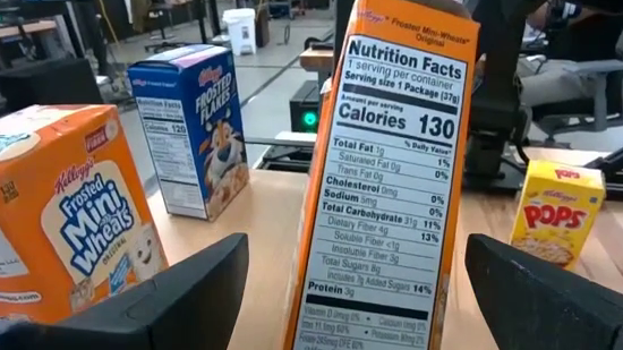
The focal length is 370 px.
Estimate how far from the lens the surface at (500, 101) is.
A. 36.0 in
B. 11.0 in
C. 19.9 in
C. 19.9 in
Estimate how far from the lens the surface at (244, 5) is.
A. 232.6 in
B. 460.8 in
A. 232.6 in
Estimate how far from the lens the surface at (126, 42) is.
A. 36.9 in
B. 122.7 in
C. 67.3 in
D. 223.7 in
D. 223.7 in
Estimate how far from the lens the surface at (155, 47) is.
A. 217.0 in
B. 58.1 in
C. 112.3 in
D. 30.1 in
A. 217.0 in
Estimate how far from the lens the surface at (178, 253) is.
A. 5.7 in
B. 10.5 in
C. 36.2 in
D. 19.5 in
B. 10.5 in
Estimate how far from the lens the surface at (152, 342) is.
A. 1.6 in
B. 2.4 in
B. 2.4 in
